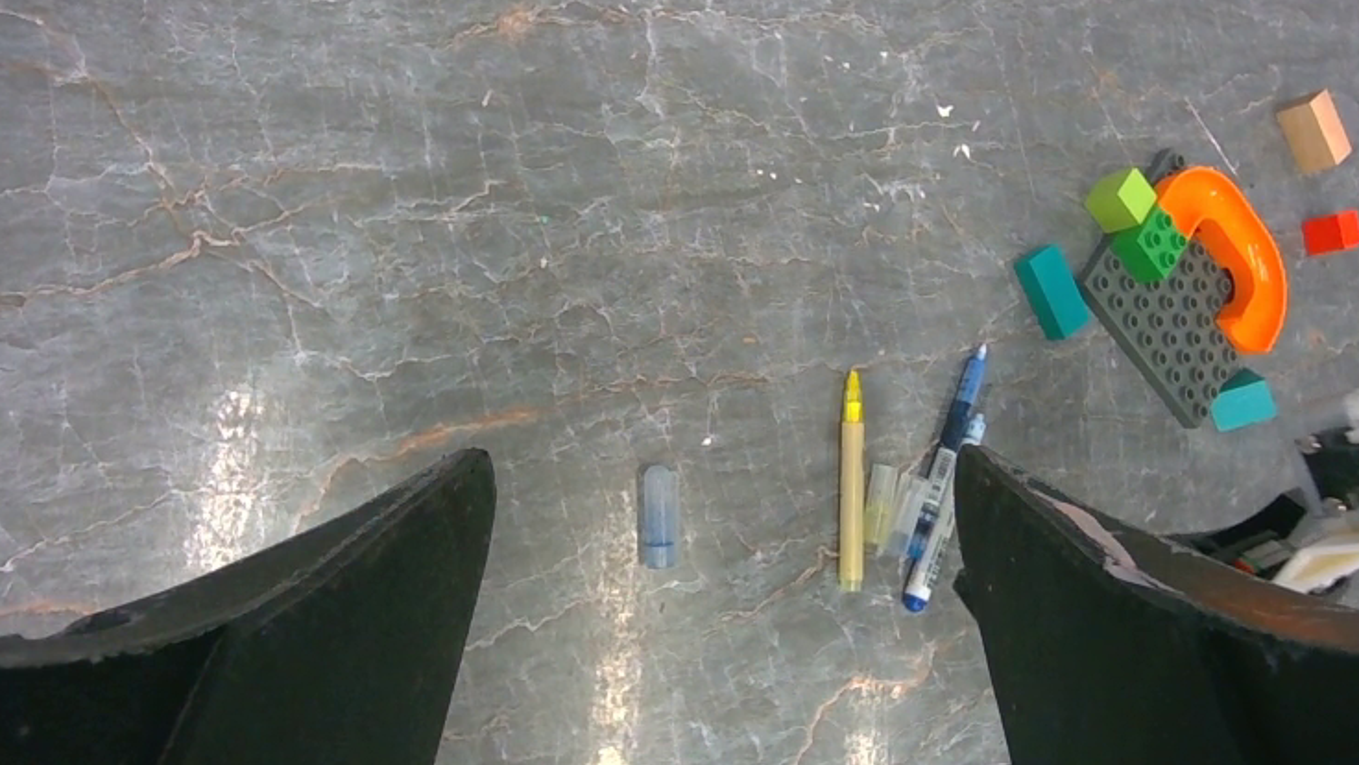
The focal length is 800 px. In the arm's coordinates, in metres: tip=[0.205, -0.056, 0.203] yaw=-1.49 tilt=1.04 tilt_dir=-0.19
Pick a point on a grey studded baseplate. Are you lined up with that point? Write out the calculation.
Grey studded baseplate: at (1156, 316)
Spot straight below the gripper: (525, 451)
Error right in the picture ≈ 0.370 m
Error up in the picture ≈ 0.077 m
Picture right, in the arm's axes = (cos(yaw), sin(yaw)) = (cos(-1.49), sin(-1.49)) = (0.081, -0.997)
Picture up, in the arm's axes = (-sin(yaw), cos(yaw)) = (0.997, 0.081)
Move = error right × picture right + error up × picture up = 0.370 × (0.081, -0.997) + 0.077 × (0.997, 0.081) = (0.107, -0.363) m
New position = tip + move = (0.205, -0.056) + (0.107, -0.363) = (0.312, -0.419) m
Distance to move = √(0.107² + (-0.363)²) = 0.378 m
Lined up (within 0.02 m)? 0.378 ≥ 0.02, so no
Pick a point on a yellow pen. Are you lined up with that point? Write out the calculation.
Yellow pen: at (852, 461)
Spot straight below the gripper: (525, 451)
Error right in the picture ≈ 0.153 m
Error up in the picture ≈ -0.006 m
Picture right, in the arm's axes = (cos(yaw), sin(yaw)) = (cos(-1.49), sin(-1.49)) = (0.081, -0.997)
Picture up, in the arm's axes = (-sin(yaw), cos(yaw)) = (0.997, 0.081)
Move = error right × picture right + error up × picture up = 0.153 × (0.081, -0.997) + (-0.006) × (0.997, 0.081) = (0.006, -0.153) m
New position = tip + move = (0.205, -0.056) + (0.006, -0.153) = (0.211, -0.209) m
Distance to move = √(0.006² + (-0.153)²) = 0.153 m
Lined up (within 0.02 m)? 0.153 ≥ 0.02, so no
